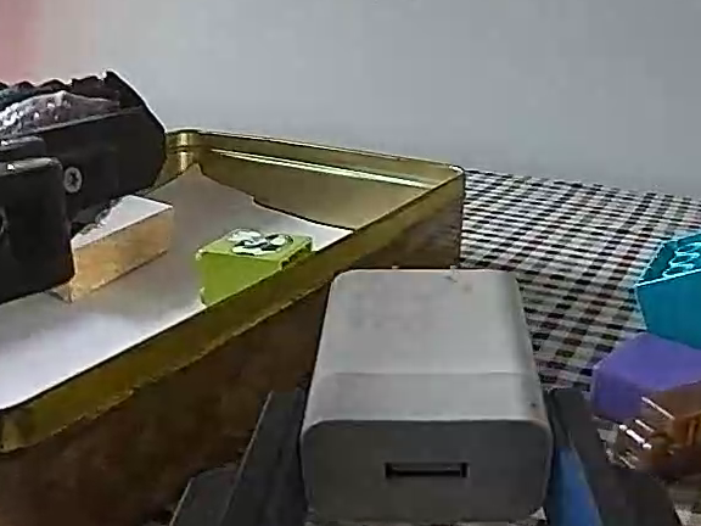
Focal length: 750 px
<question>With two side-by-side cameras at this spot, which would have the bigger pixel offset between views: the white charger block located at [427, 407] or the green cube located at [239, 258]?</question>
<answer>the white charger block</answer>
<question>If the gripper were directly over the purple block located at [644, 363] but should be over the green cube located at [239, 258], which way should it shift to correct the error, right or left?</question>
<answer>left</answer>
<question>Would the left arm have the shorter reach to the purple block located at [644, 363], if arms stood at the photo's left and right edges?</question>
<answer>no</answer>
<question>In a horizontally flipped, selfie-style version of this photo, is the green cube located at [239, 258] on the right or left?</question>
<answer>right</answer>
